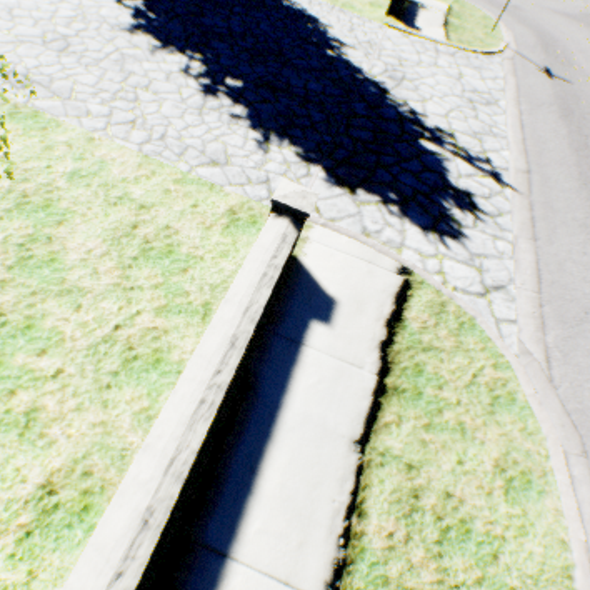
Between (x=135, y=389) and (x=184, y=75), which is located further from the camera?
(x=184, y=75)

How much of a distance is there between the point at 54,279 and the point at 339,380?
3.03 metres

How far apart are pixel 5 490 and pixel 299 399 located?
2512 millimetres

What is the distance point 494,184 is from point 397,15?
26.6 feet

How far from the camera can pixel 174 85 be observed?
8710 mm

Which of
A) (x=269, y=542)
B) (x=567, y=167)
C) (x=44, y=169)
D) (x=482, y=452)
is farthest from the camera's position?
(x=567, y=167)

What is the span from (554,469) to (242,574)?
330 centimetres

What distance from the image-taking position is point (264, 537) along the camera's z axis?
4.08m

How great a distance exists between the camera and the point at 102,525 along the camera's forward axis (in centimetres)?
313

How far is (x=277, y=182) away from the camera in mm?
7632

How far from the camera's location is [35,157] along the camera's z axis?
6400 millimetres

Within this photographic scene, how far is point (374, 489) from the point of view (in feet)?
15.3

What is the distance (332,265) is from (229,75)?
198 inches

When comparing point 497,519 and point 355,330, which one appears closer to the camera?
point 497,519

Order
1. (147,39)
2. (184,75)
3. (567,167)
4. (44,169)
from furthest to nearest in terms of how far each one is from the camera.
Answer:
1. (567,167)
2. (147,39)
3. (184,75)
4. (44,169)

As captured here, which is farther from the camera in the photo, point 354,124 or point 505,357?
point 354,124

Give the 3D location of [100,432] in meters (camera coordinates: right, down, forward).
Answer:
(-1.60, 1.12, 4.32)

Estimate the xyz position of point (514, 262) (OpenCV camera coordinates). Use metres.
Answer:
(3.17, -0.49, 8.00)

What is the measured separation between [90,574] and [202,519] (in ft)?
3.95

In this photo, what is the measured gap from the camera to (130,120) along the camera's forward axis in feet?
24.9

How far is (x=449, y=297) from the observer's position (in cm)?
682

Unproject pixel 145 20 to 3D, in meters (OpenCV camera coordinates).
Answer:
(-2.97, -5.43, 10.19)

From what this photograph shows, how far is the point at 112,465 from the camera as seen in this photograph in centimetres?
417
